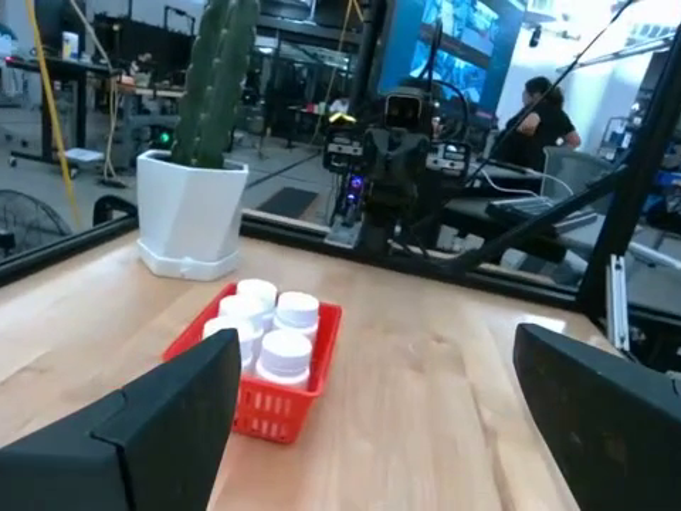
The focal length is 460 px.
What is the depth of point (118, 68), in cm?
408.4
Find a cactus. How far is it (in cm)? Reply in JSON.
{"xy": [220, 54], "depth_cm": 51.9}
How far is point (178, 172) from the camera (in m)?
0.522
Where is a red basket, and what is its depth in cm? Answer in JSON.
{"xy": [274, 405], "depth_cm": 31.9}
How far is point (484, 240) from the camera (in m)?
1.105
